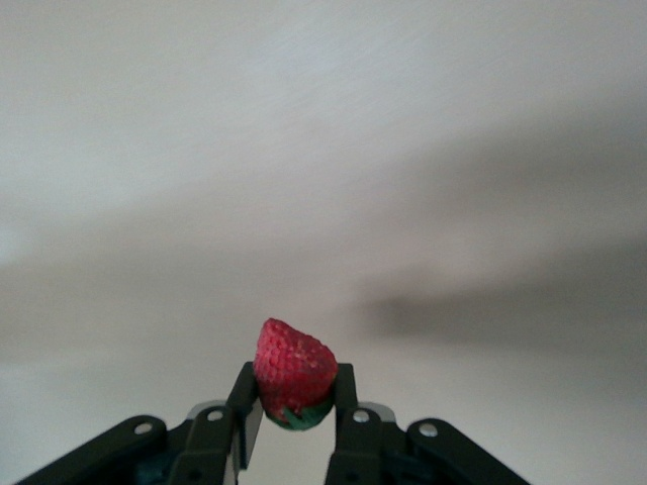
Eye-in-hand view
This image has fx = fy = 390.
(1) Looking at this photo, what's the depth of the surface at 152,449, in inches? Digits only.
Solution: 4.1
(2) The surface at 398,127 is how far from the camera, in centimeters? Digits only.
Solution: 19.2
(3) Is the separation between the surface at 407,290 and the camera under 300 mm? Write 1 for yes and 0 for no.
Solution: 1
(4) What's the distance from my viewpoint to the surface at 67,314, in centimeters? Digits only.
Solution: 30.8
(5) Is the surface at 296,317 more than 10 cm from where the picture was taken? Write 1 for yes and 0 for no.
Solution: 1
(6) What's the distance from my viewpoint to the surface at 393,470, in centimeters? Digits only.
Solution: 10.5
